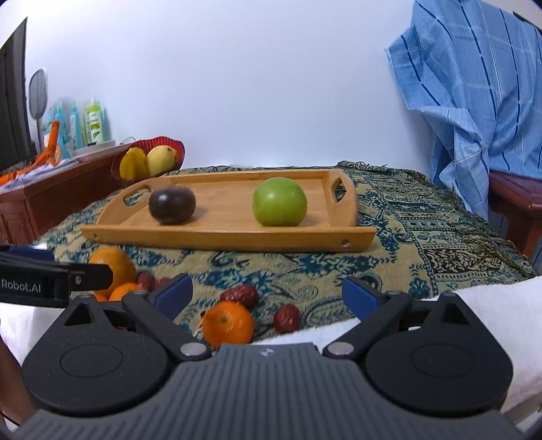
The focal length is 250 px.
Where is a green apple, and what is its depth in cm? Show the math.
Location: (279, 200)
Endpoints: (252, 201), (306, 201)
Span in pixels = 306 - 252 = 54 px
Physical span ≈ 5.8 cm
Depth = focal length · physical span / span in pixels = 250 · 5.8 / 54 = 26.9 cm
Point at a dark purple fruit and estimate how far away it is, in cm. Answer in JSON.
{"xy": [172, 205], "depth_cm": 30.6}
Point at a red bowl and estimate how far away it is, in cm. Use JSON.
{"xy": [159, 139], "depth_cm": 72.6}
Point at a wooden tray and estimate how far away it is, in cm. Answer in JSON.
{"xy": [217, 193], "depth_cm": 43.3}
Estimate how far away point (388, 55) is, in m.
0.574
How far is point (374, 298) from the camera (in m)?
0.094
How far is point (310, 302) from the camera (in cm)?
19.8
